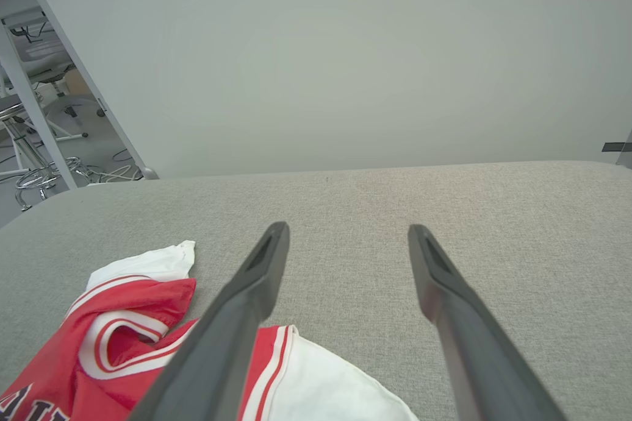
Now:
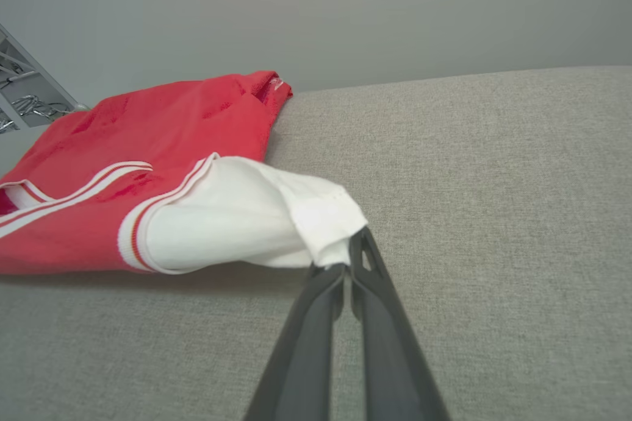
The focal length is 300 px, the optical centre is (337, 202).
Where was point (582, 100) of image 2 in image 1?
[551, 179]
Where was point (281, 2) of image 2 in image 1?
[341, 110]
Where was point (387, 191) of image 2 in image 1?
[445, 225]
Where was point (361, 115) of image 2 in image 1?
[415, 184]
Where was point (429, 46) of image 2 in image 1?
[443, 143]
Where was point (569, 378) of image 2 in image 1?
[564, 310]
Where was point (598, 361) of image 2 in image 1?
[577, 303]
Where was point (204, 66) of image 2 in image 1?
[270, 147]
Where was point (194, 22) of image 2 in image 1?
[272, 117]
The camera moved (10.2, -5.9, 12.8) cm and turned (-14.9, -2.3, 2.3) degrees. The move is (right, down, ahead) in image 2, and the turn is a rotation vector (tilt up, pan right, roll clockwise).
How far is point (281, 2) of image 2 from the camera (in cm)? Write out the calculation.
In image 1: (341, 110)
Lens distortion: small
Without the rotation = (341, 110) rotated by (14.9, 2.3, -2.3) degrees = (349, 14)
Disparity in x = 349 − 281 = 68 px
Pixels from centre = 349 − 337 = 12 px
Depth = (focal length × move right − pixels from centre × move ahead) ÷ disparity = (300 × 10.2 − 12 × 12.8) ÷ 68 = (3060 − 153.6) ÷ 68 = 2906.4 ÷ 68 = 42.7 cm
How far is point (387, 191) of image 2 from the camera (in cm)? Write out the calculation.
In image 1: (445, 225)
Lens distortion: small
Without the rotation = (445, 225) rotated by (14.9, 2.3, -2.3) degrees = (460, 141)
Disparity in x = 460 − 387 = 73 px
Pixels from centre = 460 − 337 = 123 px
Depth = (focal length × move right − pixels from centre × move ahead) ÷ disparity = (300 × 10.2 − 123 × 12.8) ÷ 73 = (3060 − 1574.4) ÷ 73 = 1485.6 ÷ 73 = 20.4 cm
